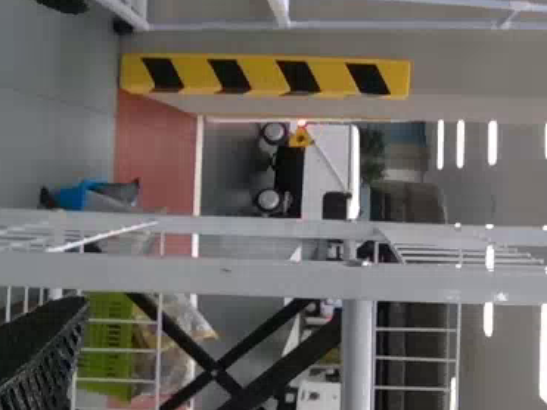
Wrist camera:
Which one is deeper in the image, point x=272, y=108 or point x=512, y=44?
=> Point x=272, y=108.
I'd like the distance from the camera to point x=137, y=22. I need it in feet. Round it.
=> 5 ft.
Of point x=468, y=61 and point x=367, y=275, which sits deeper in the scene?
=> Point x=468, y=61.
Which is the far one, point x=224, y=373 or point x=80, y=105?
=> Point x=80, y=105.
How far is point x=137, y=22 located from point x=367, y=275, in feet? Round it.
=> 5 ft.
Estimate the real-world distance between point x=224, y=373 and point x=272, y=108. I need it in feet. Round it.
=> 3 ft.
